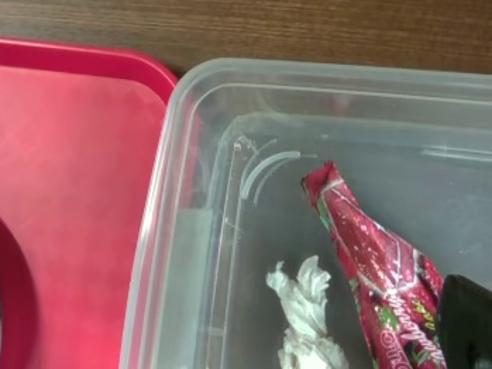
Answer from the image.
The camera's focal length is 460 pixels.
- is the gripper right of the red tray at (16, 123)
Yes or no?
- Yes
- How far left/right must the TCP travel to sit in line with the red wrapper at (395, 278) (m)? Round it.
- Right: 0.08 metres
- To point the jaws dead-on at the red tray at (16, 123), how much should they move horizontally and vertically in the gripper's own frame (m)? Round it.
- Left: 0.12 metres, down: 0.04 metres
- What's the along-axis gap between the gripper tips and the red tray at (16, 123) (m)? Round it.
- 0.18 metres
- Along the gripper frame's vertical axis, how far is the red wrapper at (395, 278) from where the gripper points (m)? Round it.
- Down: 0.08 metres
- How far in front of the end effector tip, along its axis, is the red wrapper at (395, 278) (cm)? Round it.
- 9 centimetres
